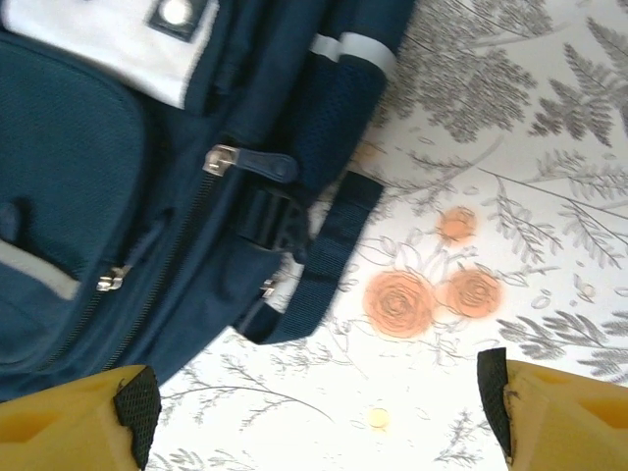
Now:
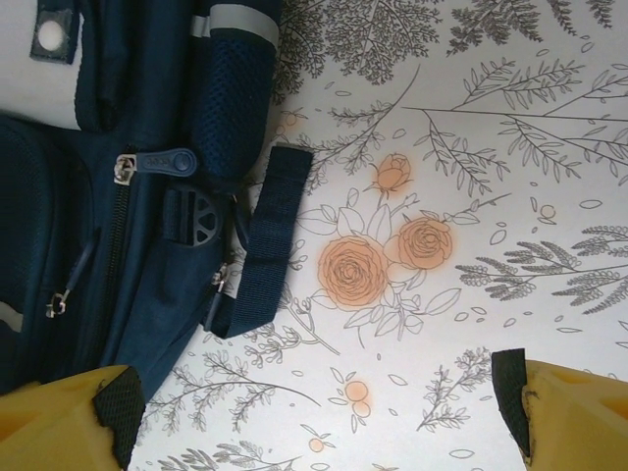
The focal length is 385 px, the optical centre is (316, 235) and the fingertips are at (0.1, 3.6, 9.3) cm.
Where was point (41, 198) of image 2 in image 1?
[130, 167]
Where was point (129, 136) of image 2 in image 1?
[227, 127]
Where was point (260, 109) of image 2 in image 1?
[357, 135]
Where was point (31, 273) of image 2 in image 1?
[100, 241]
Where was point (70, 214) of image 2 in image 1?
[148, 189]
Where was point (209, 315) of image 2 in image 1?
[246, 318]
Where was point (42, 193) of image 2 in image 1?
[132, 163]
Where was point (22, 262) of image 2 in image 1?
[87, 227]
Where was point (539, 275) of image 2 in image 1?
[570, 343]
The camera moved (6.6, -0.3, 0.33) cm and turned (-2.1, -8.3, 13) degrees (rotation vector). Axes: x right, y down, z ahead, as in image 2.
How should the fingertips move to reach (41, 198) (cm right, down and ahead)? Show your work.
Match in image 1: (130, 167)
Lens distortion: small
Corrected for the turn = (130, 167) rotated by (2.1, 8.3, -13) degrees = (182, 192)
Shift in x = 182 - 41 = 141 px
Pixels from centre = 182 - 316 = -134 px
Depth = (focal length * move right - pixels from centre * move ahead) / shift = (385 * 6.6 - (-134) * 0.33) / 141 = (2541 - (-44.22)) / 141 = 2585.22 / 141 = 18.3 cm
Right of the camera: about -13.3 cm
Down from the camera: about -1.8 cm
Offset = (right, down, depth) - fingertips = (-13.3, -1.8, 18.3) - (0.1, 3.6, 9.3) = (-13.4, -5.4, 9.0) cm
Would the fingertips close on that exact spot? no
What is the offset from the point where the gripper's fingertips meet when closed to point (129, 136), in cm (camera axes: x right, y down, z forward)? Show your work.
Match in image 1: (227, 127)
Lens distortion: small
Corrected for the turn = (227, 127) rotated by (2.1, 8.3, -13) degrees = (260, 131)
Shift in x = 260 - 129 = 131 px
Pixels from centre = 260 - 316 = -56 px
Depth = (focal length * move right - pixels from centre * move ahead) / shift = (385 * 6.6 - (-56) * 0.33) / 131 = (2541 - (-18.48)) / 131 = 2559.48 / 131 = 19.5 cm
Right of the camera = (x - centre x) * depth / focal length = (129 - 316) * 19.5 / 385 = -9.5 cm
Down from the camera = (y - centre y) * depth / focal length = (136 - 235) * 19.5 / 385 = -5.0 cm
Offset = (right, down, depth) - fingertips = (-9.5, -5.0, 19.5) - (0.1, 3.6, 9.3) = (-9.6, -8.6, 10.2) cm
Would the fingertips close on that exact spot? no
